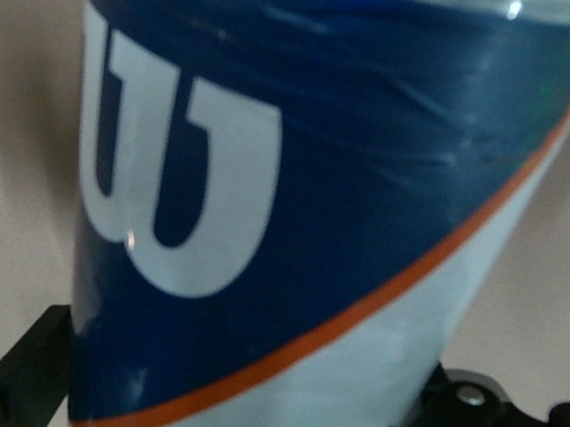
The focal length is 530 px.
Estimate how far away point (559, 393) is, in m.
0.178
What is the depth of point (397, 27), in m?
0.107
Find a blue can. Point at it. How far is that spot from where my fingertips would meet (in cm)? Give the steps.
Where the fingertips would meet: at (228, 337), depth: about 16.4 cm
Blue can: at (324, 202), depth: about 11.2 cm
Forward = object depth - fingertip depth = 11.2 - 16.4 = -5.2 cm
Right of the fingertips: about 2.4 cm
Down from the fingertips: about -4.9 cm
Total distance = sqrt(forward^2 + right^2 + down^2) = sqrt((-5.2)^2 + 2.4^2 + (-4.9)^2) = 7.5 cm
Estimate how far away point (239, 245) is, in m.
0.106
